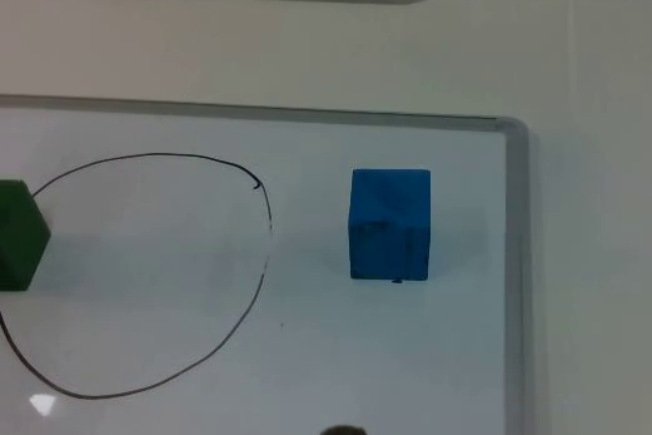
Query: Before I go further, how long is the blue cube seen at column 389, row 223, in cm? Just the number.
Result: 6.9
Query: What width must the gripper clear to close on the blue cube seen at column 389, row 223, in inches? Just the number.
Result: 1.9
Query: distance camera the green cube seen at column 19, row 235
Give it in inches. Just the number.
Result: 18.0
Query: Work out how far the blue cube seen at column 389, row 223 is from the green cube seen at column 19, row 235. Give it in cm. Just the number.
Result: 22.0
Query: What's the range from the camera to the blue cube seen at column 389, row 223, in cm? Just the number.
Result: 44.5
